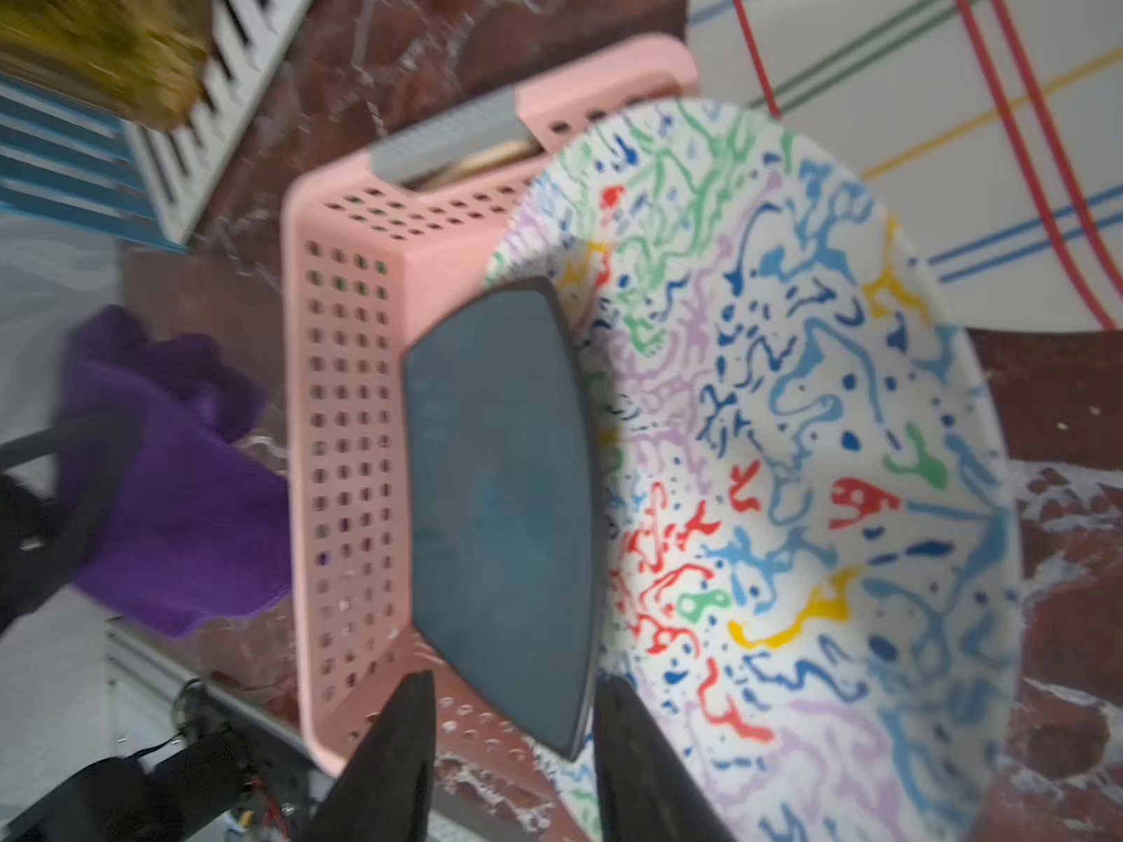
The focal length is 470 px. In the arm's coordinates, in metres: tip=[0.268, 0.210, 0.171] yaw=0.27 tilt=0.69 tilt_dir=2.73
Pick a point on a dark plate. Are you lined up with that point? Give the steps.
Dark plate: pixel (495, 496)
Where the gripper would land if lowered vertically: (641, 572)
Error right in the picture ≈ -0.081 m
Error up in the picture ≈ 0.012 m
Picture right, in the arm's axes = (cos(yaw), sin(yaw)) = (cos(0.27), sin(0.27)) = (0.964, 0.267)
Picture up, in the arm's axes = (-sin(yaw), cos(yaw)) = (-0.267, 0.964)
Move = error right × picture right + error up × picture up = -0.081 × (0.964, 0.267) + 0.012 × (-0.267, 0.964) = (-0.081, -0.010) m
Target = tip + move = (0.268, 0.210) + (-0.081, -0.010) = (0.187, 0.200) m
Distance to move = √((-0.081)² + (-0.010)²) = 0.082 m
Lined up (within 0.02 m)? 0.082 ≥ 0.02, so no
